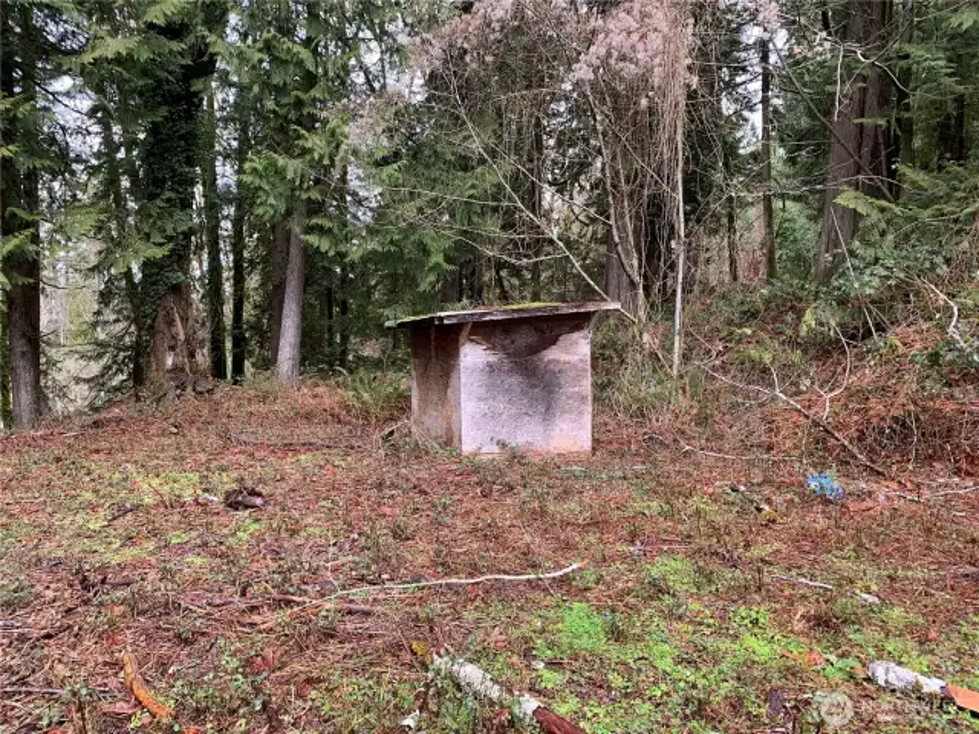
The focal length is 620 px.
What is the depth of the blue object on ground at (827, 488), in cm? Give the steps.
Opposite edges: (806, 478), (844, 493)
Real size ≈ 29.8 cm
Size in pixels = sqrt((844 - 806)^2 + (493 - 478)^2) = 41 px
Depth = focal length * real size / size in pixels = 620 * 29.8 / 41 = 450.6 cm
